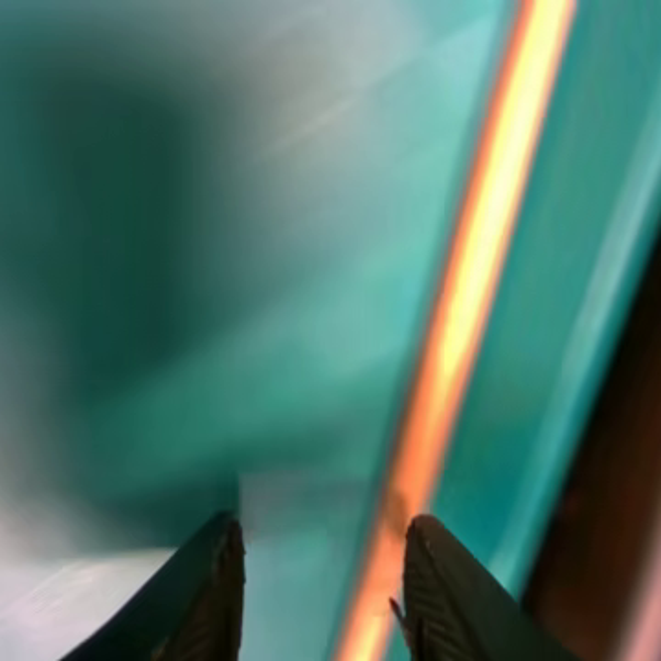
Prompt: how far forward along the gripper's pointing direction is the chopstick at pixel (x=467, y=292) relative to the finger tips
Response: 20 millimetres

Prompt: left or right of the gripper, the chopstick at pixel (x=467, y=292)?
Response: Right

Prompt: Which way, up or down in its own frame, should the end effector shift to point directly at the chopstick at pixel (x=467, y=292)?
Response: Up

